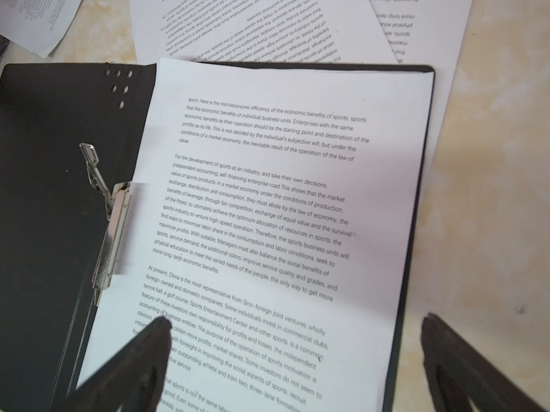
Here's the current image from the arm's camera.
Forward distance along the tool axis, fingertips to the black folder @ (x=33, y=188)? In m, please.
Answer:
0.178m.
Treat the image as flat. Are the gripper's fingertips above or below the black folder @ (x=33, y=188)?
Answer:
Below.
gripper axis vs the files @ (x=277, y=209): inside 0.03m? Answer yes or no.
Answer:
Yes.
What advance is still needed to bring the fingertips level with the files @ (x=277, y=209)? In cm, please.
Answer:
9.2cm.
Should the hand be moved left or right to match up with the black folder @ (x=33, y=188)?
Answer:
Left.
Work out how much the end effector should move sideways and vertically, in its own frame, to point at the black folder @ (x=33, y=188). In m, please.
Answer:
0.263m to the left, then 0.040m down.
